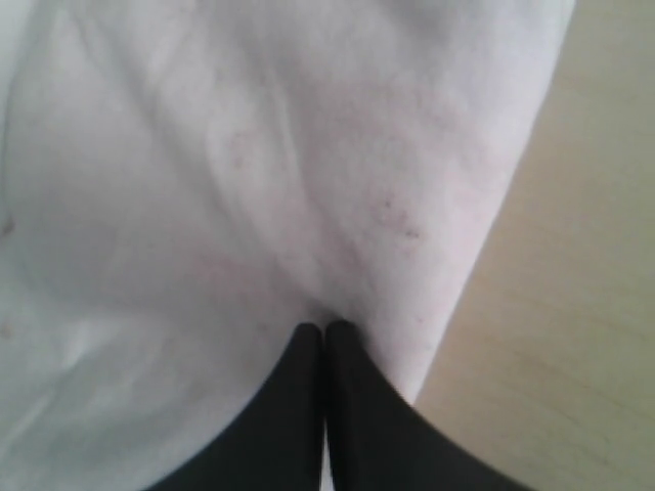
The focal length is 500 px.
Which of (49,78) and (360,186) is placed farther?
(49,78)

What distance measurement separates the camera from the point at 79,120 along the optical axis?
6.74 inches

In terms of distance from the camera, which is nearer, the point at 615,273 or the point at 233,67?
the point at 615,273

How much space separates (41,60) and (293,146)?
10.0 centimetres

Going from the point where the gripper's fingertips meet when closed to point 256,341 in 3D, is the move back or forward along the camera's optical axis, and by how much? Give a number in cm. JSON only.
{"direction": "forward", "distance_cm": 2.8}

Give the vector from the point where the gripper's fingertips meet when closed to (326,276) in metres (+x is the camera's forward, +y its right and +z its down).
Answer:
(0.021, -0.001, -0.019)

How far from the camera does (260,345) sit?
0.15m

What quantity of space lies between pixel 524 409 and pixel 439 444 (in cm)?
6.9

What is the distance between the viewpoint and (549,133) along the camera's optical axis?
0.421 feet

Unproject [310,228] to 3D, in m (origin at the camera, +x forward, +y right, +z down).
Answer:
(0.143, -0.004, 0.001)

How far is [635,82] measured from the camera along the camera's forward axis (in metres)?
0.12

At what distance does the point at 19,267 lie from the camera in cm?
17.3

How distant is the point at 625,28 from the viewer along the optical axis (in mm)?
123

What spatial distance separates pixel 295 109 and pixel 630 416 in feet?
0.38

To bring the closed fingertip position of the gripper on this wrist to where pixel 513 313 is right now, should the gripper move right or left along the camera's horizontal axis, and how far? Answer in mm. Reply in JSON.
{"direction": "right", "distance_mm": 46}

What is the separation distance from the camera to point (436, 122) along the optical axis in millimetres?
133

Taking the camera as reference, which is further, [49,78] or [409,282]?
[49,78]

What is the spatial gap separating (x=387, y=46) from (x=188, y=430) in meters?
0.12

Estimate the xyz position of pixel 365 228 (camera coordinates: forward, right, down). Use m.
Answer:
(0.136, 0.011, 0.001)

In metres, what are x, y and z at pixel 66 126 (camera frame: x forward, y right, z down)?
(0.172, -0.088, -0.033)

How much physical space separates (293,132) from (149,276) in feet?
0.21

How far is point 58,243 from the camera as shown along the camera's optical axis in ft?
0.56

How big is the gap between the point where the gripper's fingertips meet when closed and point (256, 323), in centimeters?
3.6

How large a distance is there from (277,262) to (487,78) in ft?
0.25

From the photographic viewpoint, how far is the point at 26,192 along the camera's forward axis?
0.17 metres
